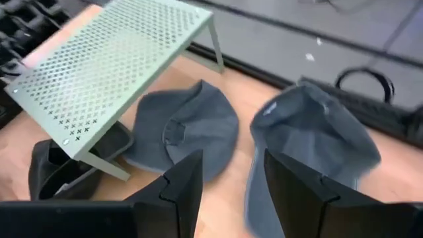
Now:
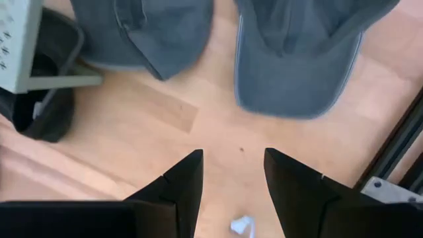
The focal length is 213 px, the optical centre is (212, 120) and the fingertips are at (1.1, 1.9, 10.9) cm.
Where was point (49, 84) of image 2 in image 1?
[93, 164]
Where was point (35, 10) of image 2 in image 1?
[113, 120]
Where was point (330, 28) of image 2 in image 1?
[329, 172]
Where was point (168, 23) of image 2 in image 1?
[200, 145]
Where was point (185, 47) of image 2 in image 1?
[208, 164]
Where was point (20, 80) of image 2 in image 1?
[82, 150]
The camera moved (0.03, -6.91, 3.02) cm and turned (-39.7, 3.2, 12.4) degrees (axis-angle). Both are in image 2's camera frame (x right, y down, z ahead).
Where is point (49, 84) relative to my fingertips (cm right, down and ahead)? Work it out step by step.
Same point in image 1: (93, 164)
Lens distortion: small
Corrected for the turn = (93, 164) rotated by (39.7, -3.2, -12.4) degrees = (65, 38)
Shift in y = 38 - 84 = -46 px
Pixels from centre = 38 - 120 = -82 px
Depth = (focal length * move down - pixels from centre * move ahead) / shift = (213 * (-6.91) - (-82) * 3.02) / (-46) = (-1471.83 - (-247.64)) / (-46) = -1224.19 / (-46) = 26.6 cm
Right of the camera ~ -20.7 cm
Down from the camera ~ -4.5 cm
From the fingertips = (right, down, depth) - fingertips = (-20.7, -4.5, 26.6) - (1.1, 1.9, 10.9) = (-21.8, -6.4, 15.7) cm
Between the fingers? no
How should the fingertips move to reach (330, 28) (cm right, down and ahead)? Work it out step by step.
Same point in image 1: (329, 172)
Lens distortion: small
Corrected for the turn = (329, 172) rotated by (39.7, -3.2, -12.4) degrees = (319, -11)
Shift in y = -11 - 28 = -39 px
Pixels from centre = -11 - 120 = -131 px
Depth = (focal length * move down - pixels from centre * move ahead) / shift = (213 * (-6.91) - (-131) * 3.02) / (-39) = (-1471.83 - (-395.62)) / (-39) = -1076.21 / (-39) = 27.6 cm
Right of the camera ~ 15.5 cm
Down from the camera ~ -12.2 cm
From the fingertips = (right, down, depth) - fingertips = (15.5, -12.2, 27.6) - (1.1, 1.9, 10.9) = (14.4, -14.1, 16.7) cm
Between the fingers? no
